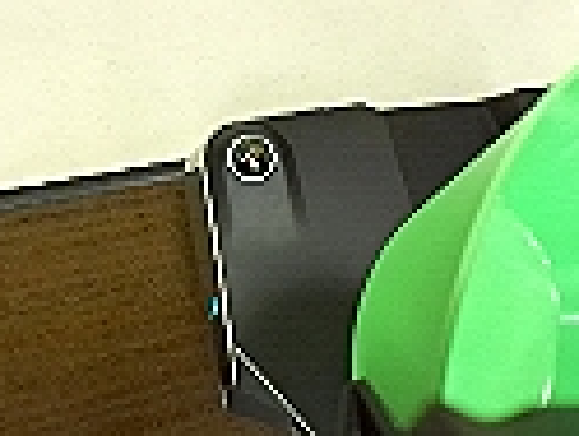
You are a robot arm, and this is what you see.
* **3D dist the green bowl at pixel (539, 257) to the point at (76, 76):** 0.79 meters
* **camera range to the point at (62, 127):** 0.72 meters
* **camera range to the green bowl at pixel (539, 257):** 0.18 meters
* **the point at (470, 410) distance to camera:** 0.18 meters
* **measured depth of the point at (85, 30):** 0.77 meters
* **depth to the point at (428, 308):** 0.14 meters
